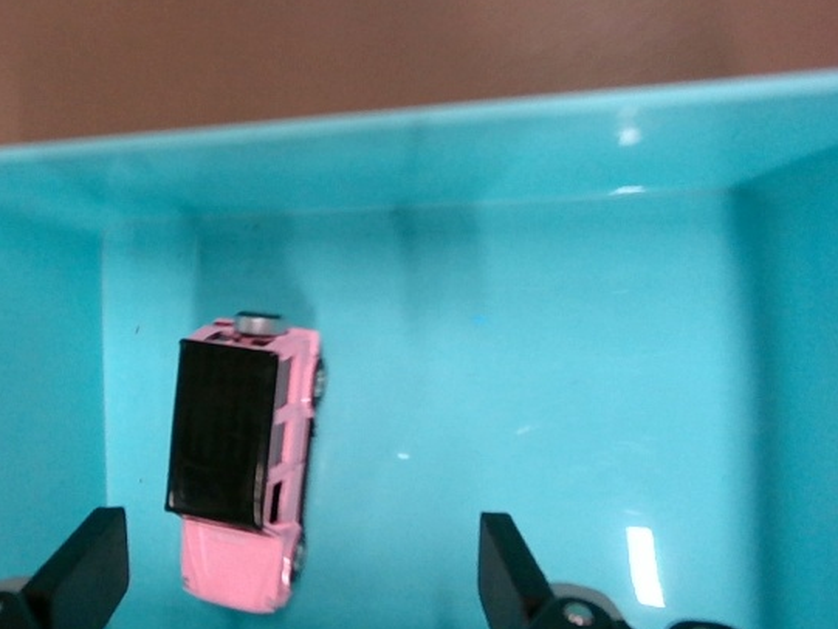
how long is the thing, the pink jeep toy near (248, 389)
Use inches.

4.6 inches

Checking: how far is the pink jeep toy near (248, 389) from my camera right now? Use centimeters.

21.6 centimeters

